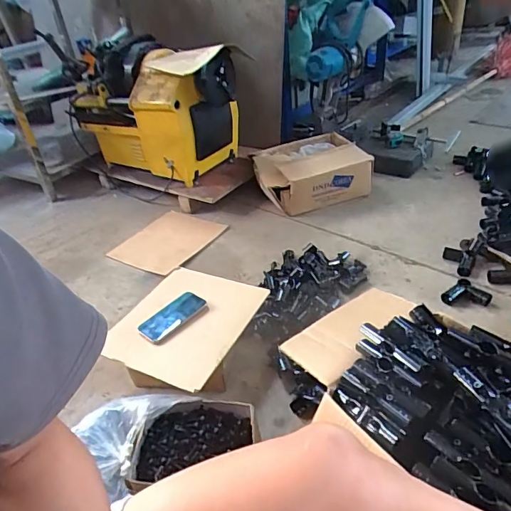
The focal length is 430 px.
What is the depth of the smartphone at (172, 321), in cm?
91.2
